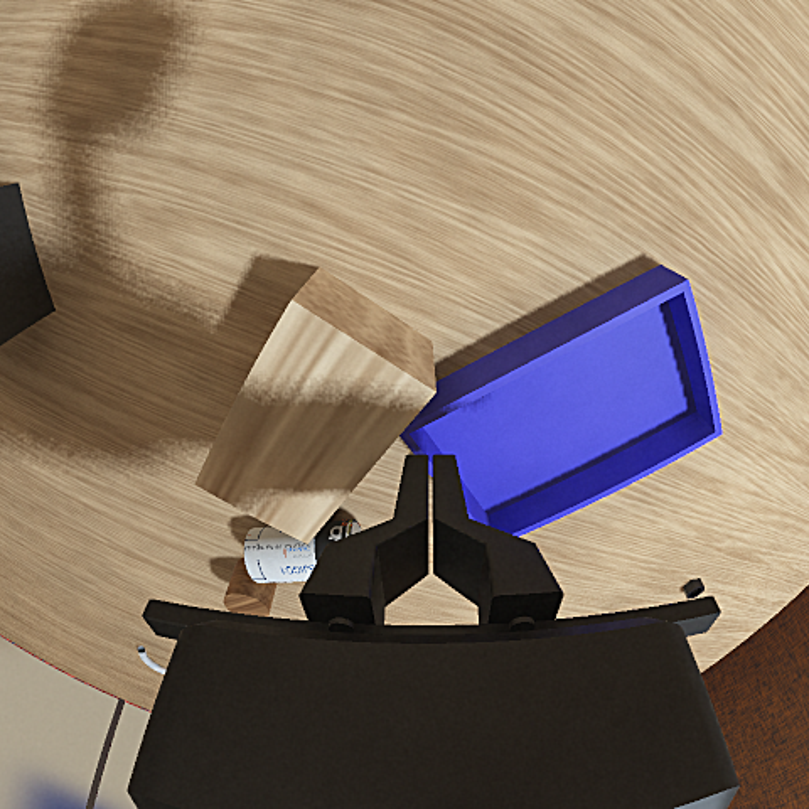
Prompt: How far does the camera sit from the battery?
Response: That's 17.5 centimeters.

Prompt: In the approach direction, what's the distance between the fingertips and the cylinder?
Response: 1.8 centimeters ahead.

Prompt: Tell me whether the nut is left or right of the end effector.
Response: For the nut, it's right.

